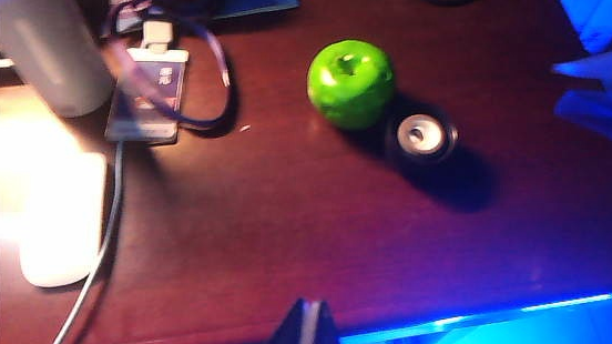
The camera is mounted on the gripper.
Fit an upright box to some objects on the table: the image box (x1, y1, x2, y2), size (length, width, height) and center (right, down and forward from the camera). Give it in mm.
- green apple: [307, 40, 395, 130], [74, 68, 70], [41, -71, 460] mm

